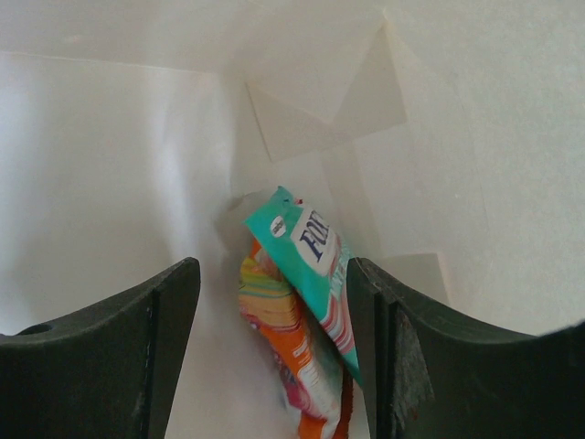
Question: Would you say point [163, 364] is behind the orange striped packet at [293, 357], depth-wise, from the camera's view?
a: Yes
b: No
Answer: b

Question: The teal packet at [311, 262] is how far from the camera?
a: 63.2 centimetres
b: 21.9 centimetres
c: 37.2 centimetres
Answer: b

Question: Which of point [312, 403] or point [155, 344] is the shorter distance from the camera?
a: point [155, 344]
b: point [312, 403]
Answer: a

